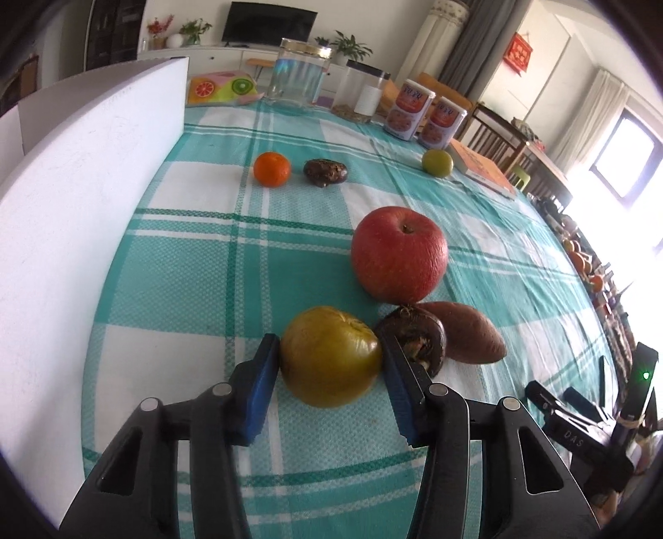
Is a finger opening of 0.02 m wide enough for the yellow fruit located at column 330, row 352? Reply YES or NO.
NO

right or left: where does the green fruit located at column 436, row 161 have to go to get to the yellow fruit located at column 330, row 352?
left

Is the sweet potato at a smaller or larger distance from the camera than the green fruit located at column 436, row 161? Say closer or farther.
closer

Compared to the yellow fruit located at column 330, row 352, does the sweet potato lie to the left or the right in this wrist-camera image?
right

